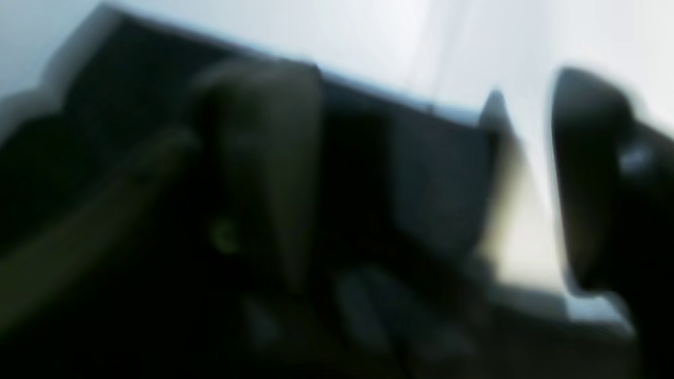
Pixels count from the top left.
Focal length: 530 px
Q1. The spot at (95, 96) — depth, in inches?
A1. 5.2 in

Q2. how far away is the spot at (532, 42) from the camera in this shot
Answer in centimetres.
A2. 13.7 cm

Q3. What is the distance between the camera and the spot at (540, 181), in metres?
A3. 0.133 m

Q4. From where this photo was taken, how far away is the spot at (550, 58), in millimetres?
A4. 138 mm

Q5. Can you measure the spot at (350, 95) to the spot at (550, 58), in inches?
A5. 2.2 in

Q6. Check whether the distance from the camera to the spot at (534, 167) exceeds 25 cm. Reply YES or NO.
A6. NO

